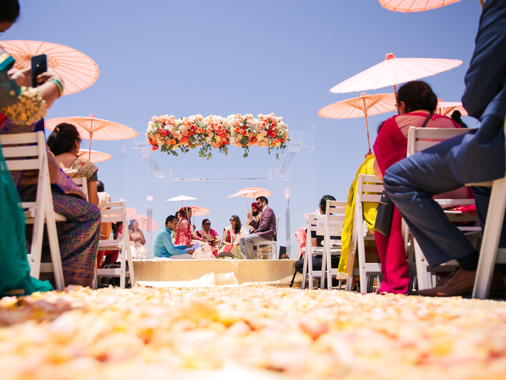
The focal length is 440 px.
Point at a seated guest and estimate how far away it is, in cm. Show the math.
Position in the image: (391, 154)
Edges: (387, 292), (414, 80)
Apparent span = √((414 - 387)² + (292 - 80)²) = 214 px
True span ≈ 100.5 cm
Distance from the camera = focal length × true span / apparent span = 440 × 100.5 / 214 = 206.6 cm
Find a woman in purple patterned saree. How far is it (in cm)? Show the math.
Position in the image: (65, 206)
Edges: (29, 127), (90, 285)
Apparent span = √((90 - 29)² + (285 - 127)²) = 169 px
True span ≈ 83.0 cm
Distance from the camera = focal length × true span / apparent span = 440 × 83.0 / 169 = 216.1 cm
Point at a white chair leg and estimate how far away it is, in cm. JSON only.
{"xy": [495, 220], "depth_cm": 147.3}
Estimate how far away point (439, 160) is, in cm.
158.2
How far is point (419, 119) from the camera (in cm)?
207.6
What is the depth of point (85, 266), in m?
2.169
